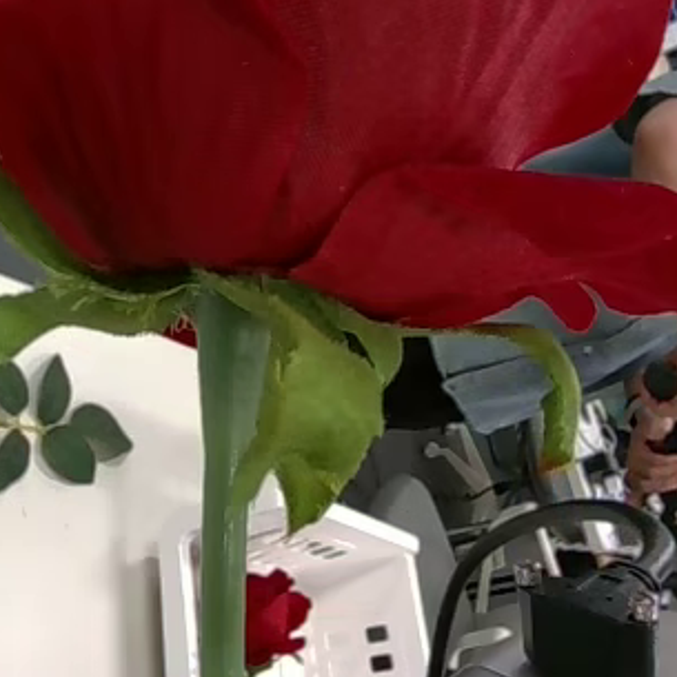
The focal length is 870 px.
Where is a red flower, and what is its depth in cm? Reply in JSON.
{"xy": [271, 622], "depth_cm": 63.6}
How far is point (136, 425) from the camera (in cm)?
70.6
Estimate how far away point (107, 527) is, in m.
0.63
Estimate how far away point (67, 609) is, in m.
0.57
